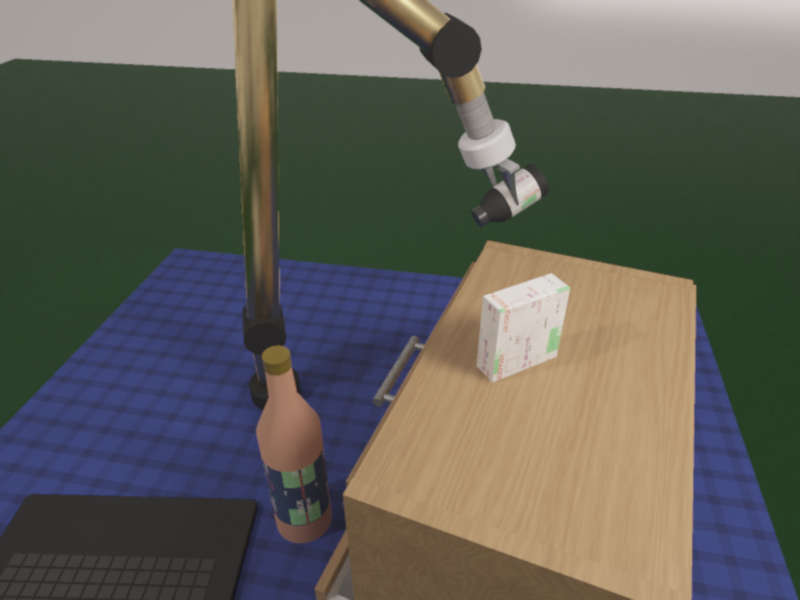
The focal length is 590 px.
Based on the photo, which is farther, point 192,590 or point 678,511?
point 192,590

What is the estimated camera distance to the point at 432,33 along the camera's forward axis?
717 mm

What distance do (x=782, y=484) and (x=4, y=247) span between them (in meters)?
3.167

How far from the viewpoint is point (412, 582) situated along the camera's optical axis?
0.494 meters

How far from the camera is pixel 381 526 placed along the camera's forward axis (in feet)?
1.520

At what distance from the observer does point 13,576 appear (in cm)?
74.1

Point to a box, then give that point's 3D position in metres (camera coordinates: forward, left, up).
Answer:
[521,326], at (0.533, -0.110, -0.024)

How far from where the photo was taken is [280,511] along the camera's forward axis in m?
0.756

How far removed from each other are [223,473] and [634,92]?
14.902 feet

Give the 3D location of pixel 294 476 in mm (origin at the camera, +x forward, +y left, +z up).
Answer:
(706, 126, -211)

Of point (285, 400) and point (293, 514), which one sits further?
point (293, 514)

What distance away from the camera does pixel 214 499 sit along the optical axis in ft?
2.724

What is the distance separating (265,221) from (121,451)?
439mm

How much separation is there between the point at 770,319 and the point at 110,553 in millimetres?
2331

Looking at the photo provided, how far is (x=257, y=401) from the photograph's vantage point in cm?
97.2

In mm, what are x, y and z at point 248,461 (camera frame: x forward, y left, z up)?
(898, 230, -245)

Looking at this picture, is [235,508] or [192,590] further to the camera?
[235,508]

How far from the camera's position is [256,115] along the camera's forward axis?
712 millimetres
